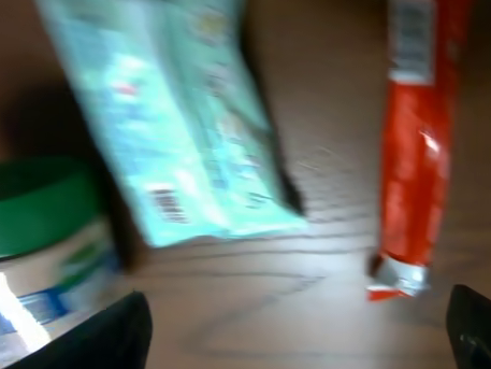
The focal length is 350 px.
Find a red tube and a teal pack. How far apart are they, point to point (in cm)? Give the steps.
Red tube: pixel (416, 140), depth ≈ 14.9 cm
Teal pack: pixel (177, 140), depth ≈ 14.5 cm
Gap in the image plane ≈ 10.1 cm
Depth gap = 14.9 - 14.5 = 0.4 cm
Straight-line distance = sqrt(gap in the image plane^2 + depth gap^2) = sqrt(10.1^2 + 0.4^2) = 10.1 cm
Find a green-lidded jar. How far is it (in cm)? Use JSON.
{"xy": [16, 247], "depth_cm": 13.4}
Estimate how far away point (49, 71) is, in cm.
16.4
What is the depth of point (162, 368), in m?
0.241
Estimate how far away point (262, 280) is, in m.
0.201
